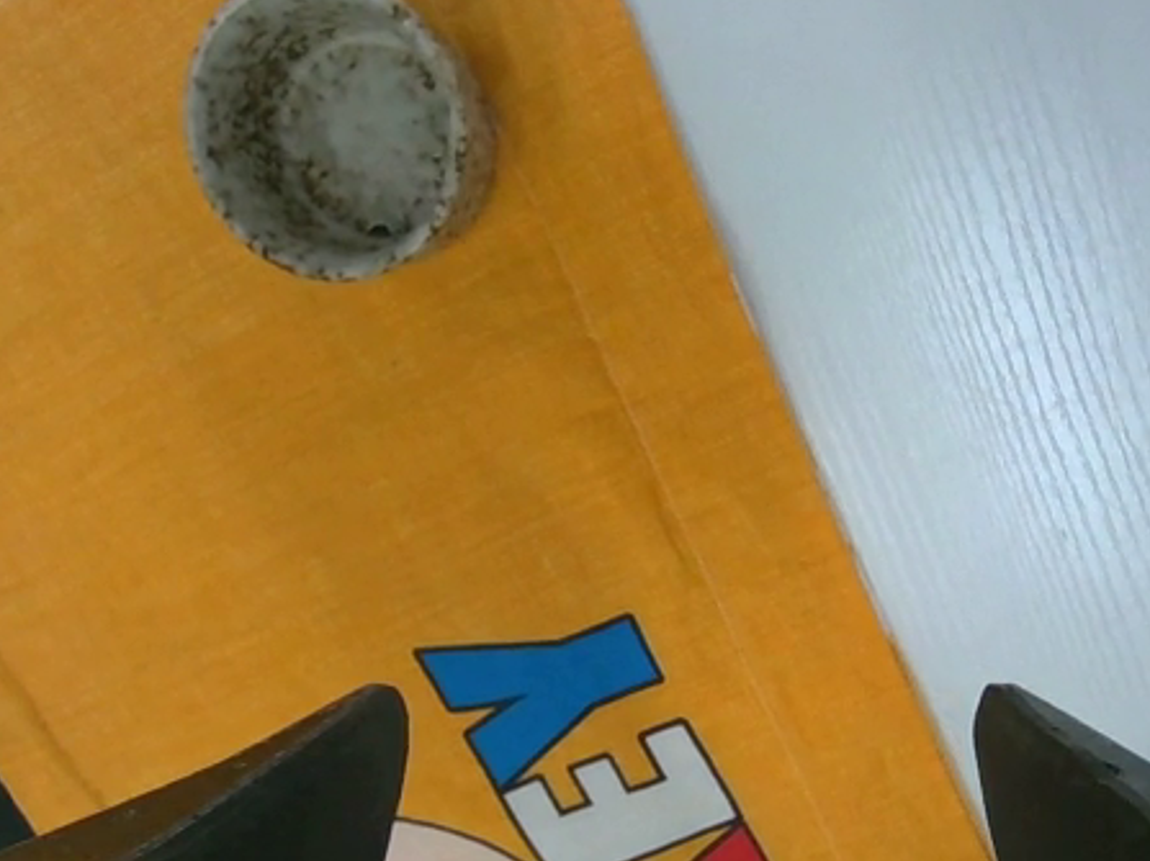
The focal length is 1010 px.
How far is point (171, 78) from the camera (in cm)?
28.0
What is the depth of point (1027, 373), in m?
0.288
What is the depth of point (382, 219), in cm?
28.4
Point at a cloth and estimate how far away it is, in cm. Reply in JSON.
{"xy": [207, 489], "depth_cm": 31.6}
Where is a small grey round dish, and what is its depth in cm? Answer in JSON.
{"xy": [338, 127], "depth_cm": 27.6}
